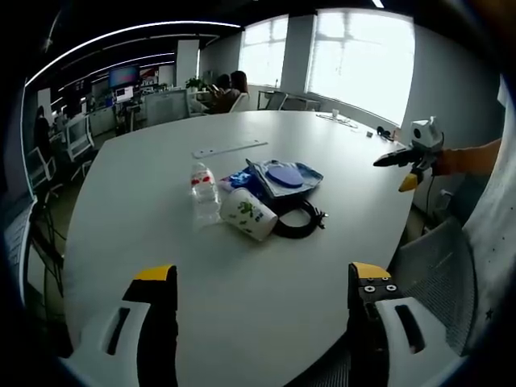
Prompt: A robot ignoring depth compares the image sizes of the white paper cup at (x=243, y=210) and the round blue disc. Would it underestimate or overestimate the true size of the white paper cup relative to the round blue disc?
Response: overestimate

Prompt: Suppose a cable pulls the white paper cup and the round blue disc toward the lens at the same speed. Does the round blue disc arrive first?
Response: no

